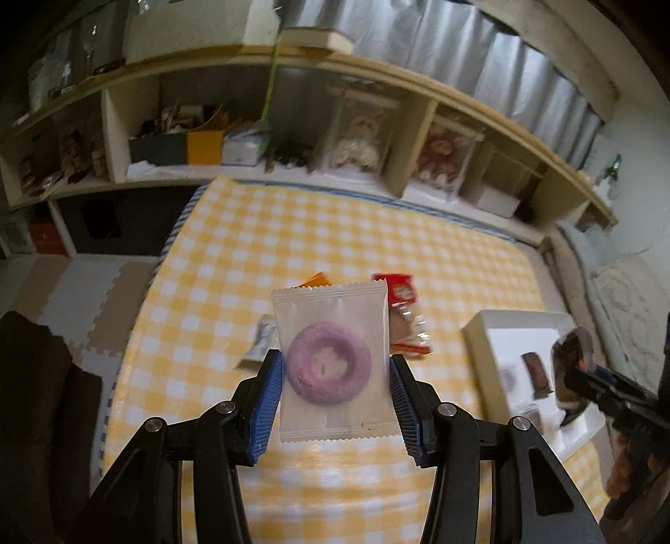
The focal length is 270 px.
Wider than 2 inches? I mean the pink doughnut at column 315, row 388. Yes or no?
No.
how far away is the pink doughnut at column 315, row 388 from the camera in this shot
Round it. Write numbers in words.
Four inches.
